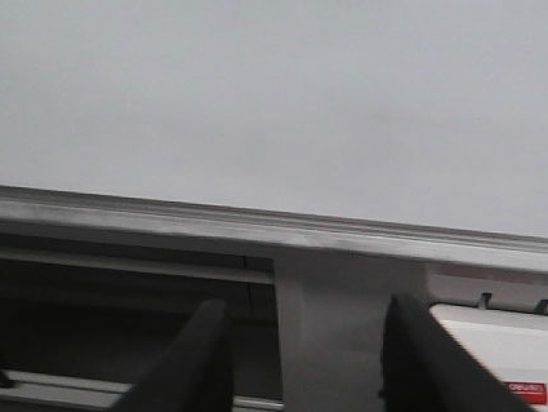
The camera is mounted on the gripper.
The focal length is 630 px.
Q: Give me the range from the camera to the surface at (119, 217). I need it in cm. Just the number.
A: 34.9
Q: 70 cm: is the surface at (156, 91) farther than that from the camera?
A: no
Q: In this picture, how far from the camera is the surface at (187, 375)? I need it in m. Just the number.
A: 0.088
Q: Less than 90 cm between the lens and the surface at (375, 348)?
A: yes
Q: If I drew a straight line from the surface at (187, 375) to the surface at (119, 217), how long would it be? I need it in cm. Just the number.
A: 27.1
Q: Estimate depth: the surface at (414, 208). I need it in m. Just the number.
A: 0.325
